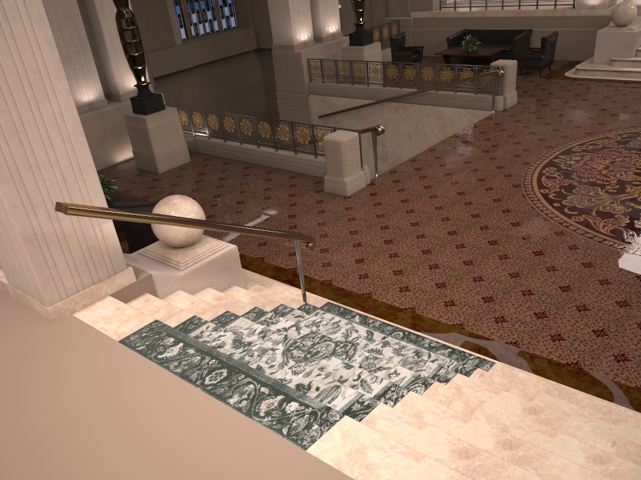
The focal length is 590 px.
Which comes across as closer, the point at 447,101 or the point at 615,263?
the point at 615,263

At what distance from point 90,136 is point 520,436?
9673 mm

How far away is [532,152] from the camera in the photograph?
9515 mm

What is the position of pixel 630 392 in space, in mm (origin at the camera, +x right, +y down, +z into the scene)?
(2388, 1173, 4462)

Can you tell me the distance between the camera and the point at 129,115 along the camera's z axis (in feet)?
34.5

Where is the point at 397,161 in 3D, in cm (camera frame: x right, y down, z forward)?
(174, -177, 1380)

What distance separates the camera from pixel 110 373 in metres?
3.78

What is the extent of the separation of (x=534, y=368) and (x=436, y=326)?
3.29 ft

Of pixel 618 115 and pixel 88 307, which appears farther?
pixel 618 115

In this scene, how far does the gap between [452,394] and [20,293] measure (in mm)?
3419

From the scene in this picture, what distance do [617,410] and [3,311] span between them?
471 centimetres

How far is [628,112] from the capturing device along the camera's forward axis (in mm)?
10803

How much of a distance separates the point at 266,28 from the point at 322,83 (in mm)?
8349

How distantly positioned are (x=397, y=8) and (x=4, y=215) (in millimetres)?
15743

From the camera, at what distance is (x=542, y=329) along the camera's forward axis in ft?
17.4

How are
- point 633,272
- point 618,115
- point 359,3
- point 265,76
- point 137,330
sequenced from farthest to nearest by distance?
1. point 265,76
2. point 359,3
3. point 618,115
4. point 633,272
5. point 137,330

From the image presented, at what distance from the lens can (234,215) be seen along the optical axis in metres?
8.51

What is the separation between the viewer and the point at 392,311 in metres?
5.85

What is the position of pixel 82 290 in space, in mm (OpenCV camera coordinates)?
(-1845, 393, 4593)

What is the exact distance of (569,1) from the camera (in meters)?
16.9

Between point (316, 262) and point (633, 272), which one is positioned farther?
point (316, 262)

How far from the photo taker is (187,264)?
539 cm

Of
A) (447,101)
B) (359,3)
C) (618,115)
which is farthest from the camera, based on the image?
(359,3)
